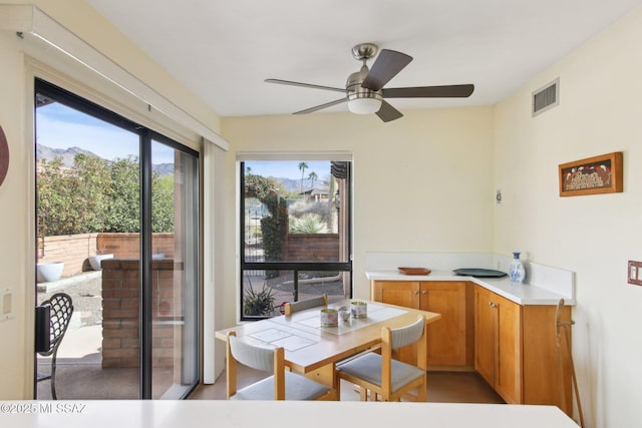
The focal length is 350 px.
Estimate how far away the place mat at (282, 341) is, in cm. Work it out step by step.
Opposite edges: (250, 334), (316, 342)
Real size ≈ 37.4 cm
Apparent size = √((316 − 250)² + (342 − 334)²) = 66 px
Depth = focal length × real size ÷ apparent size = 350 × 37.4 ÷ 66 = 198.3 cm
